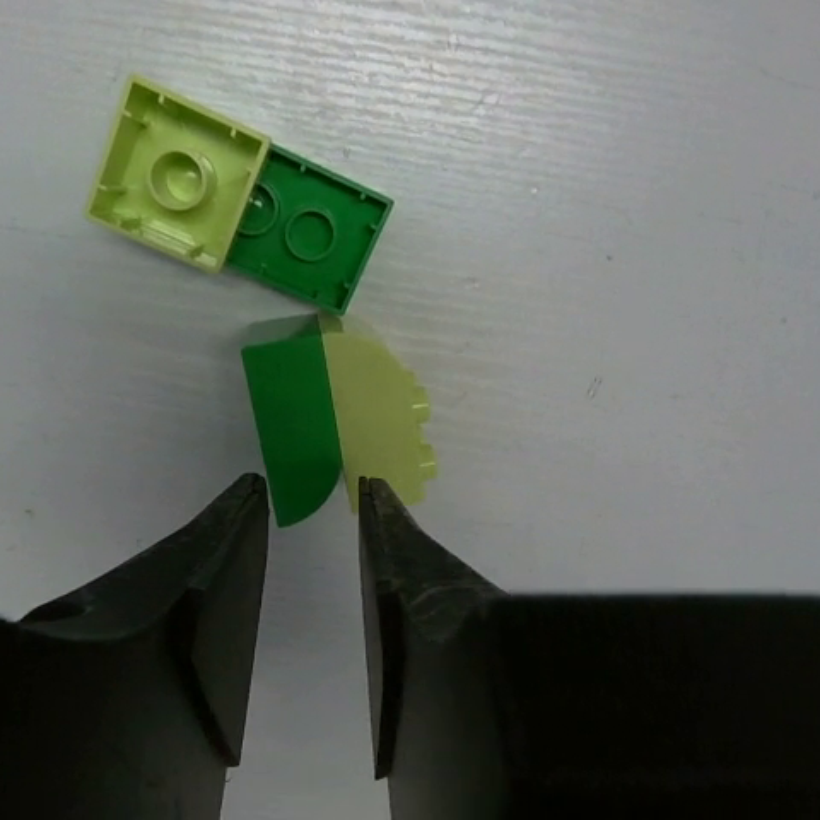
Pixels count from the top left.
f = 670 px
Q1. Which direction, right or left in the image, do you nudge the green lego at (x=180, y=169) to move it nearer the yellow-green lego at (x=380, y=402)?
A1. right

Q2. If a plate must go to the left of both the green lego at (x=180, y=169) and the yellow-green lego at (x=380, y=402) in the image, which one must it go beside, the green lego at (x=180, y=169) or the yellow-green lego at (x=380, y=402)?
A2. the green lego

